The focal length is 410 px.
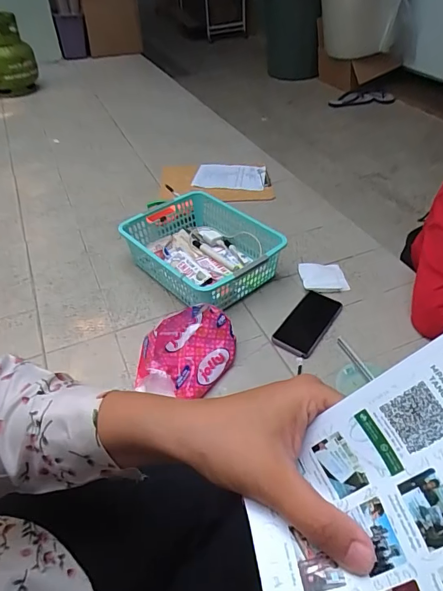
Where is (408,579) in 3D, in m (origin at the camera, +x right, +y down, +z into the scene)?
(0.074, 0.112, 0.162)

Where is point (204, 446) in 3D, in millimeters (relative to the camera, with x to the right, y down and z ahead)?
(-8, 75, 205)

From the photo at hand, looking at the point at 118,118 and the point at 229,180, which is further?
the point at 118,118

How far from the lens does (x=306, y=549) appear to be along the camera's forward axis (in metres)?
0.184

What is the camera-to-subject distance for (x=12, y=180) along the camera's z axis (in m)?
1.121

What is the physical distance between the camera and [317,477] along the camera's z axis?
0.204m

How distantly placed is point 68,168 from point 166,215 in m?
0.473

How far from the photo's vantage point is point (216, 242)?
0.969m

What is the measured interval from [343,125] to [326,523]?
1.871m

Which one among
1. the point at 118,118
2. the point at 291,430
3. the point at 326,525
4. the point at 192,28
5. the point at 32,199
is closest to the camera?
the point at 326,525

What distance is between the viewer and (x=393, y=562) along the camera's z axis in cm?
16.8

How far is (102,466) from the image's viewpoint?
0.264 metres

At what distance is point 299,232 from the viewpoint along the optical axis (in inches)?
40.37

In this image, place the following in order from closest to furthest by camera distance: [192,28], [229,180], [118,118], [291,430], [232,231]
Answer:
[291,430], [232,231], [229,180], [118,118], [192,28]

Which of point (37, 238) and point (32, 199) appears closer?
point (37, 238)

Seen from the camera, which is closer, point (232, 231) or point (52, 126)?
point (232, 231)

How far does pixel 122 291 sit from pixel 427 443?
75.1 centimetres

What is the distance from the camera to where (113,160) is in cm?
122.2

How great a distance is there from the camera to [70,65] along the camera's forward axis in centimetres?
136.3

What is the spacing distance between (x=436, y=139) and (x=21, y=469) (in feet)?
5.955

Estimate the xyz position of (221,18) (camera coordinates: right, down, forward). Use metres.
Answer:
(0.001, -1.235, 1.838)

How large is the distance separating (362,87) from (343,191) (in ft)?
2.335

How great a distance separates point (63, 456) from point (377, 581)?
19.0 cm
